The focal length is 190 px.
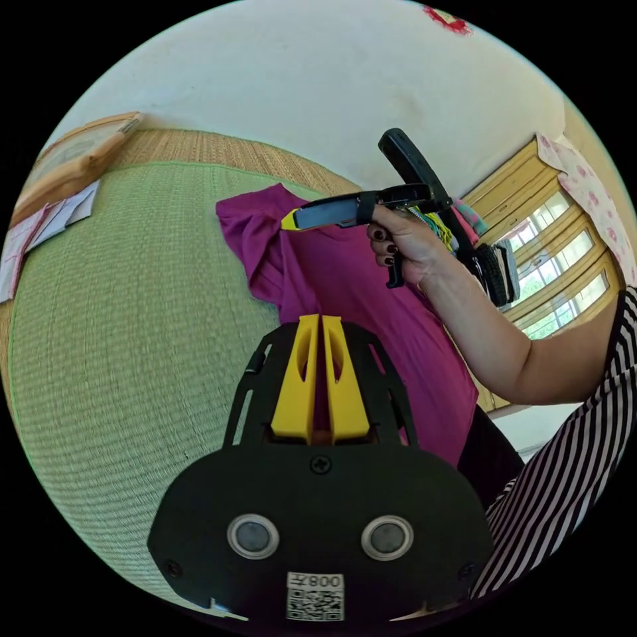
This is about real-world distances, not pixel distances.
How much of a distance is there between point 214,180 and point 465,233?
4.957 ft

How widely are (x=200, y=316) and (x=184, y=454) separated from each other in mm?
138

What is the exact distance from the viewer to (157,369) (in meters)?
0.130

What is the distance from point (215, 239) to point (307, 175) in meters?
0.485

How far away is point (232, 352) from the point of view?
18.1cm

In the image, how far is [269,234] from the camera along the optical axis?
0.780 ft

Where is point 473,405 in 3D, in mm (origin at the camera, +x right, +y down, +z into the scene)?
(478, 255, 441)

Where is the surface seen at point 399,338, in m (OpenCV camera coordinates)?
(0.157, 0.028, 0.363)

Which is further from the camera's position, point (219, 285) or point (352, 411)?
point (219, 285)

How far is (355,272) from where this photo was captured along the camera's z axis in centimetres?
37.9

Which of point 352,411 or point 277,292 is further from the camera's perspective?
point 277,292

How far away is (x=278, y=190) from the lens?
0.324 meters

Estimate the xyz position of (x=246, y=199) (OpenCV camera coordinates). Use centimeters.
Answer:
(-13.5, -22.5, 27.7)

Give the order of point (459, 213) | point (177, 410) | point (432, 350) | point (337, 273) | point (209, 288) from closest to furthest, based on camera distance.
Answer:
point (177, 410), point (209, 288), point (337, 273), point (432, 350), point (459, 213)

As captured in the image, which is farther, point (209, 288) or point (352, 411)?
point (209, 288)

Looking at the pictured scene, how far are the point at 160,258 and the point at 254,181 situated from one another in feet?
0.973

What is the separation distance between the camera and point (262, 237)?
231 mm

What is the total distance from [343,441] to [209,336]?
6.69 inches

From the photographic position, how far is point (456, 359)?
49.7cm

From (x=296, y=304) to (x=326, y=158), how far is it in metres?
0.818

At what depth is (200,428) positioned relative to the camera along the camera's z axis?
5.18 inches

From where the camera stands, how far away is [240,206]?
0.263 meters

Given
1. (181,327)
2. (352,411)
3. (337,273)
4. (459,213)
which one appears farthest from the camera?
(459,213)
